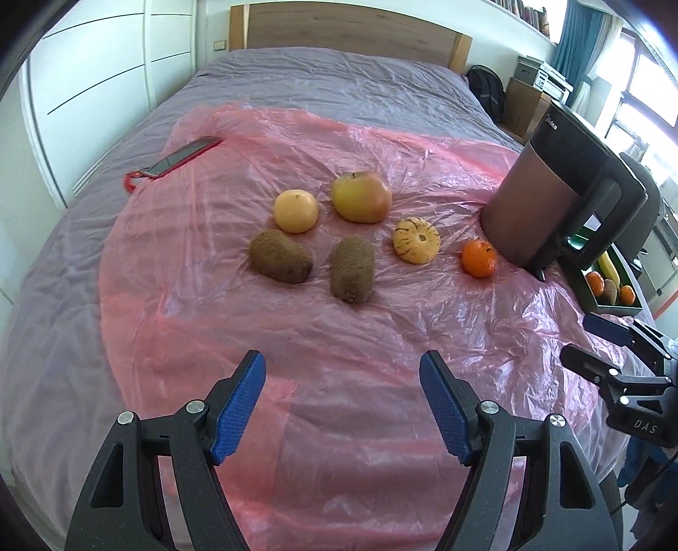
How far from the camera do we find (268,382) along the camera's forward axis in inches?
7.05

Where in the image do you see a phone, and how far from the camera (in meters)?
(182,158), 0.364 meters

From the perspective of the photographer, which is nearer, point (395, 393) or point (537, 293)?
point (395, 393)

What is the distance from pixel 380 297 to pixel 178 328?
191 mm

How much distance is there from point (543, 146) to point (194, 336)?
0.429 meters

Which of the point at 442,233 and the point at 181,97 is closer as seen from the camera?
the point at 442,233

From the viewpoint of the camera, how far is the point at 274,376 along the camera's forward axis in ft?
0.600

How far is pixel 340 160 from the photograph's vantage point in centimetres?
35.5

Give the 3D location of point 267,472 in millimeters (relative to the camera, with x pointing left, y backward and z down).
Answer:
(48, -135, 124)

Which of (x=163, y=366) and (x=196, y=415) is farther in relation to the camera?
(x=163, y=366)

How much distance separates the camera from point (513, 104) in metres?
1.241

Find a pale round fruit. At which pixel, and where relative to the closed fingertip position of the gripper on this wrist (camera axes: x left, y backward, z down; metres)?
(295, 211), offset (0.046, -0.139, -0.115)

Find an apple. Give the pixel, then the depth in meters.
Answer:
(361, 197), 0.283 meters

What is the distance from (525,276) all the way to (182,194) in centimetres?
46.7

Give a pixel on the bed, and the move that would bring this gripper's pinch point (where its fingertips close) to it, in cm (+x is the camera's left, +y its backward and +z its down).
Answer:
(331, 81), offset (3.2, -64.1, -81.9)

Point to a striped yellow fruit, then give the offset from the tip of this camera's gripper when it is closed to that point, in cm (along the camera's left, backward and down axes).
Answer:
[416,240], offset (-8.3, -13.6, -8.2)

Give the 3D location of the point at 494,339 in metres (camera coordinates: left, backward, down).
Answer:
(-0.157, -0.226, 0.055)

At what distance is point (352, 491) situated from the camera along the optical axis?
13.3 cm

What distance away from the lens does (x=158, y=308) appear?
0.199 meters

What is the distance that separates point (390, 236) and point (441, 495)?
0.881 feet

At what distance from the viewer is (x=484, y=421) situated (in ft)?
0.210

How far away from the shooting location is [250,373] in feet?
0.313
